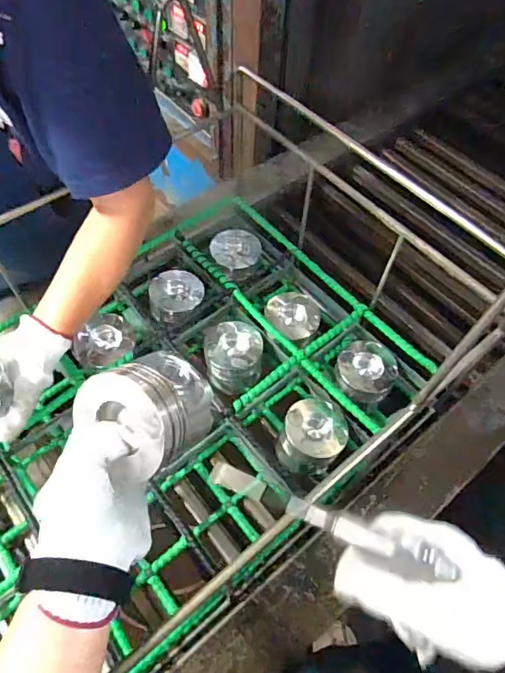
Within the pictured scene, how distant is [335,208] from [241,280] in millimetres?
244

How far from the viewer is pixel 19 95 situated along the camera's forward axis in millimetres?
481

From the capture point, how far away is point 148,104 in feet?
1.776

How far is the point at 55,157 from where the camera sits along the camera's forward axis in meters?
0.527

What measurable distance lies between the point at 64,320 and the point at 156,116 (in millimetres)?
271

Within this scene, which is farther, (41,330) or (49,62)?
(41,330)

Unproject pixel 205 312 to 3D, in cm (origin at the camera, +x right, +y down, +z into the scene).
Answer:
(-7.6, -4.0, 76.1)

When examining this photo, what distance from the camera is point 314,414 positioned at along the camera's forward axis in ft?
2.157

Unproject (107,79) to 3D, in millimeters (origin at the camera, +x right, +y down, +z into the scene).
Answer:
(-158, -280, 507)

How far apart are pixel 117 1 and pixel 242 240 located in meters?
0.693

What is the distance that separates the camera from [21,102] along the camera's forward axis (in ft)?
1.592

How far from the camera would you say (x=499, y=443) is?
68.7 centimetres

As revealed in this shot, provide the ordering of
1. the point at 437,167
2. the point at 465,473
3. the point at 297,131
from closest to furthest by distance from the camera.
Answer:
the point at 465,473, the point at 297,131, the point at 437,167

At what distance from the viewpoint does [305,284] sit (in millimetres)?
815

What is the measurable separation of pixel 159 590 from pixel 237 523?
0.126 m

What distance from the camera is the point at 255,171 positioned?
0.966 m

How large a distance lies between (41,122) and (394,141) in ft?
2.796

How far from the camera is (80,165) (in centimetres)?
54.3

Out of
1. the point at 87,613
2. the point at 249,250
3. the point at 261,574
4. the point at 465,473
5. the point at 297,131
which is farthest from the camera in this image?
the point at 297,131

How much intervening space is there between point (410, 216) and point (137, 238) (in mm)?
598

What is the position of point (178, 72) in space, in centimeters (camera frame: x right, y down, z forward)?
(-16.4, -58.5, 103.3)

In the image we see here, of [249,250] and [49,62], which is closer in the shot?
[49,62]

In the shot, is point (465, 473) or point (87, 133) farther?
point (465, 473)
